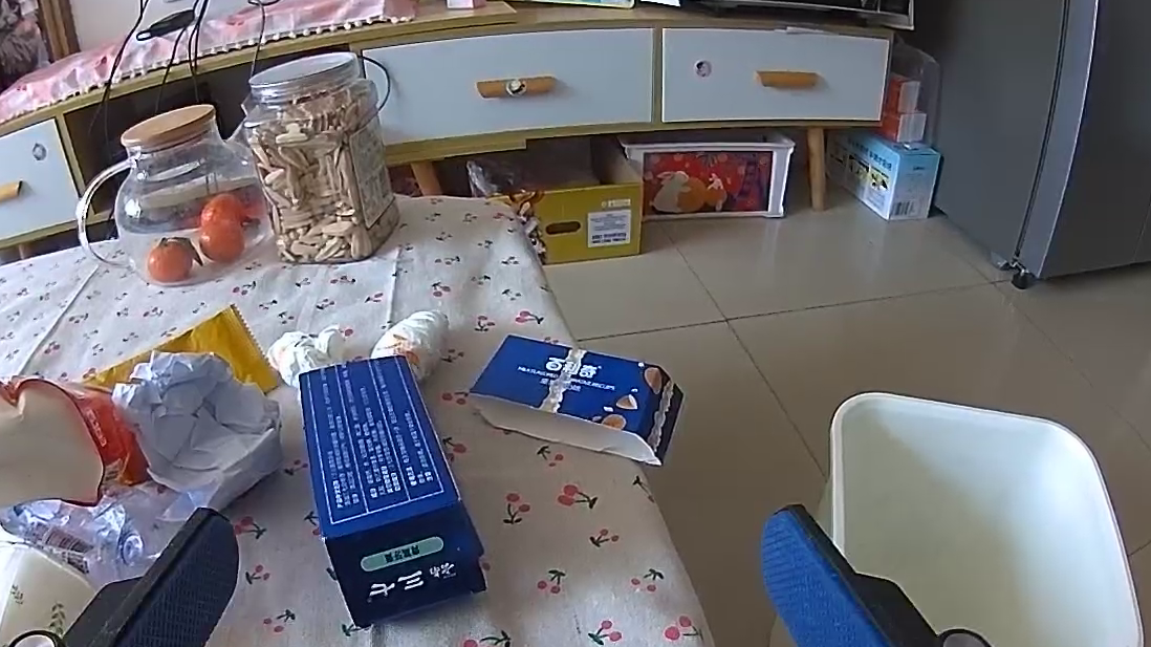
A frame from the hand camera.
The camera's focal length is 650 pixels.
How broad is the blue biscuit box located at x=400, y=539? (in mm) 56 mm
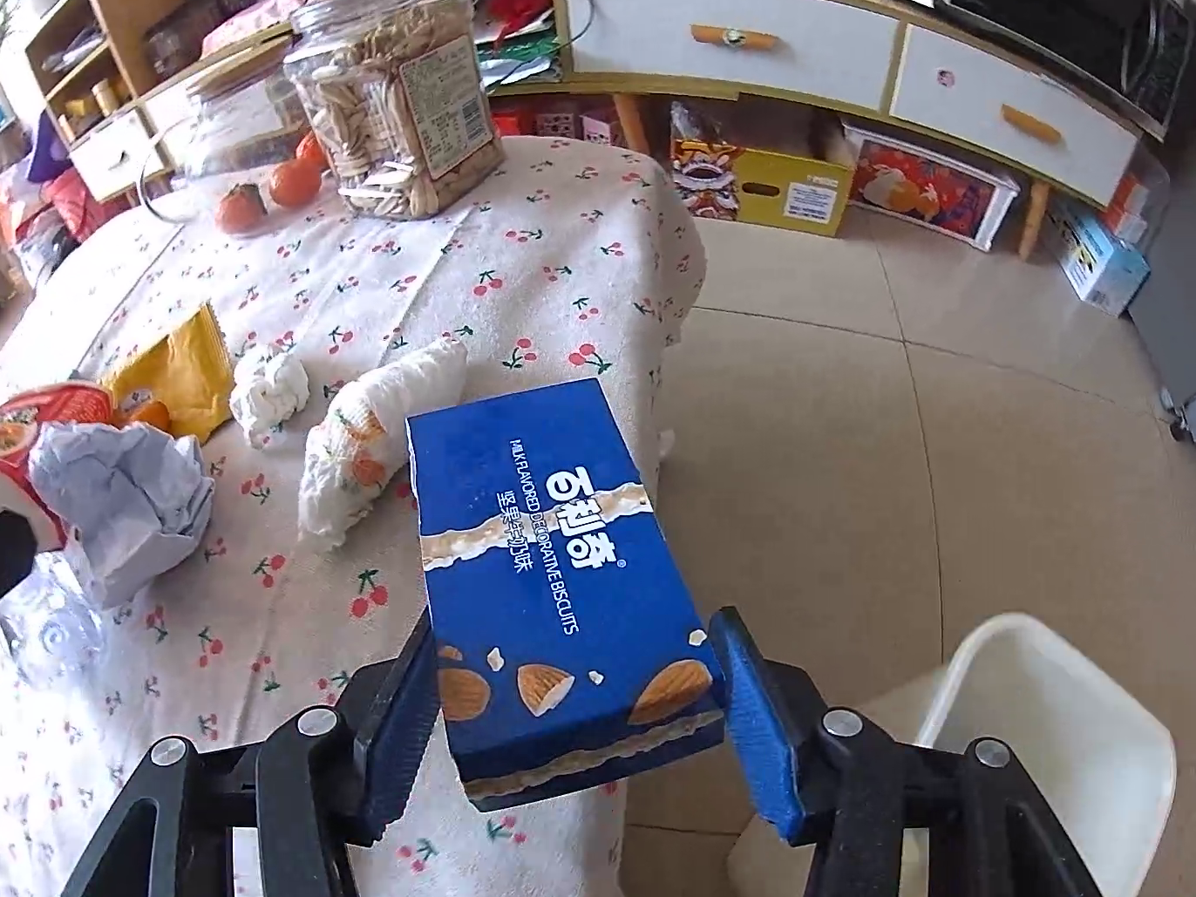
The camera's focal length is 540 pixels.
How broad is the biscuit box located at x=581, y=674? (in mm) 53 mm
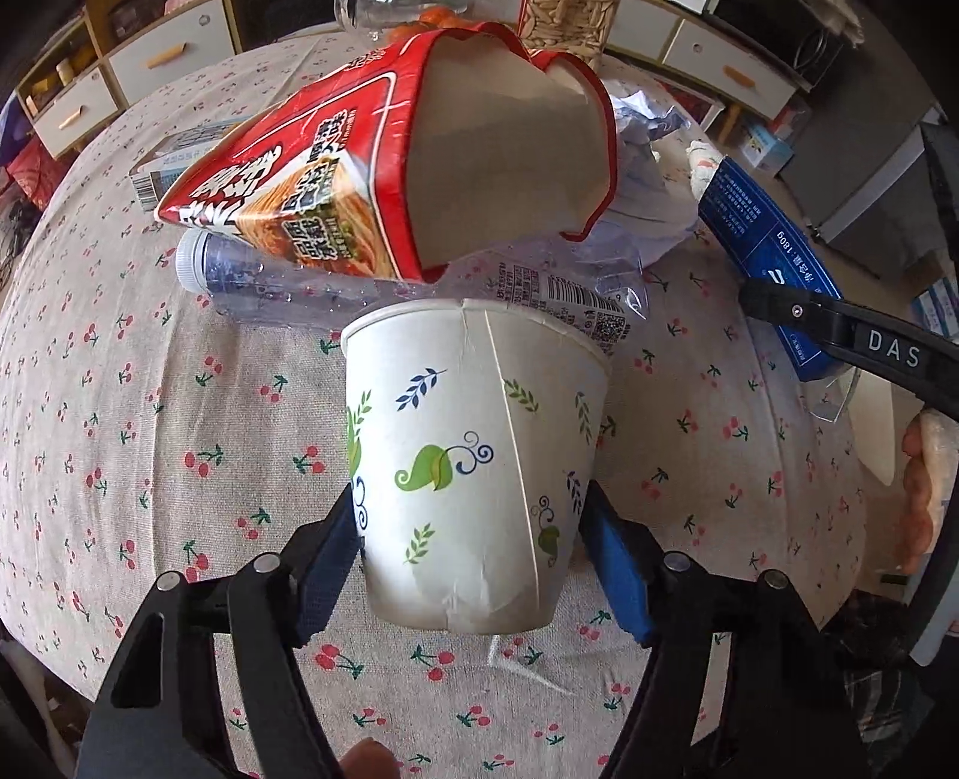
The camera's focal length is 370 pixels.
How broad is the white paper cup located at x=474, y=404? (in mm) 65 mm
